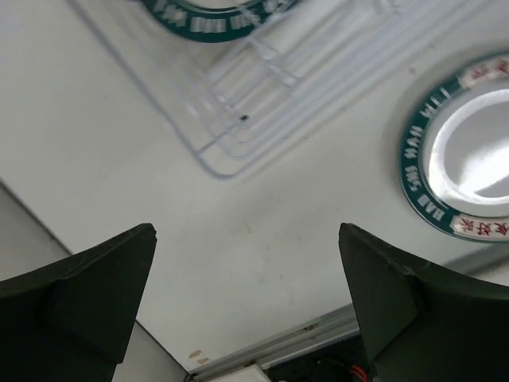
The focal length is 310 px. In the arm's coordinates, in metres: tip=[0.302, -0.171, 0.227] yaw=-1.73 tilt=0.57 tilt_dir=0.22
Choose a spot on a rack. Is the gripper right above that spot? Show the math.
Rack: pixel (241, 99)
Where the gripper would land: (297, 142)
Gap right in the image ≈ -0.063 m
Gap up in the image ≈ 0.046 m
Image right, in the arm's axes = (cos(yaw), sin(yaw)) = (cos(-1.73), sin(-1.73)) = (-0.159, -0.987)
Image up, in the arm's axes = (-sin(yaw), cos(yaw)) = (0.987, -0.159)
Move = gap right × image right + gap up × image up = -0.063 × (-0.159, -0.987) + 0.046 × (0.987, -0.159) = (0.055, 0.055) m
Goal = tip + move = (0.302, -0.171) + (0.055, 0.055) = (0.357, -0.116) m
Distance to move = √(0.055² + 0.055²) = 0.078 m
Lined up (within 0.02 m)? 0.078 ≥ 0.02, so no
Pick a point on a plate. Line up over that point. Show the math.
Plate: pixel (455, 142)
Where the gripper would land: (297, 142)
Gap right in the image ≈ 0.153 m
Gap up in the image ≈ 0.008 m
Image right, in the arm's axes = (cos(yaw), sin(yaw)) = (cos(-1.73), sin(-1.73)) = (-0.159, -0.987)
Image up, in the arm's axes = (-sin(yaw), cos(yaw)) = (0.987, -0.159)
Move = gap right × image right + gap up × image up = 0.153 × (-0.159, -0.987) + 0.008 × (0.987, -0.159) = (-0.016, -0.152) m
Goal = tip + move = (0.302, -0.171) + (-0.016, -0.152) = (0.286, -0.323) m
Distance to move = √((-0.016)² + (-0.152)²) = 0.153 m
Lined up already (within 0.02 m)? 0.153 ≥ 0.02, so no
